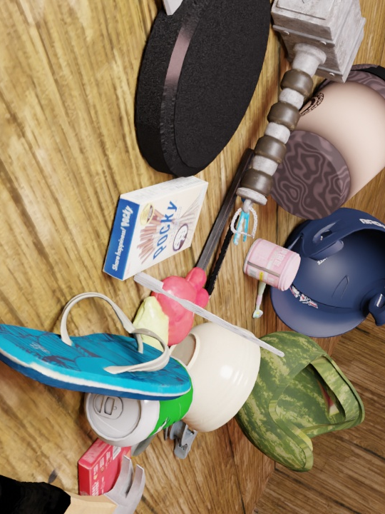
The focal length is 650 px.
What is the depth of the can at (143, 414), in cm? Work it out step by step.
Edges: (86, 417), (193, 398)
Actual size parallel to the image plane: about 12.6 cm
Size in the image = sqrt((193 - 86)^2 + (417 - 398)^2) = 109 px
Distance from the camera = focal length * actual size / size in the image = 650 * 12.6 / 109 = 75.1 cm
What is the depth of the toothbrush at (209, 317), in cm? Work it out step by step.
Edges: (135, 275), (284, 355)
Actual size parallel to the image plane: about 18.0 cm
Size in the image = sqrt((284 - 135)^2 + (355 - 275)^2) = 169 px
Distance from the camera = focal length * actual size / size in the image = 650 * 18.0 / 169 = 69.2 cm
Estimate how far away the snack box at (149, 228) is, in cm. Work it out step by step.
Edges: (104, 272), (207, 183)
Actual size parallel to the image plane: about 14.2 cm
Size in the image = sqrt((207 - 104)^2 + (272 - 183)^2) = 136 px
Distance from the camera = focal length * actual size / size in the image = 650 * 14.2 / 136 = 67.9 cm
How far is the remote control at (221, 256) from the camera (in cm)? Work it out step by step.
Edges: (230, 228), (207, 292)
Actual size parallel to the image plane: about 9.6 cm
Size in the image = sqrt((230 - 207)^2 + (292 - 228)^2) = 68 px
Distance from the camera = focal length * actual size / size in the image = 650 * 9.6 / 68 = 91.8 cm
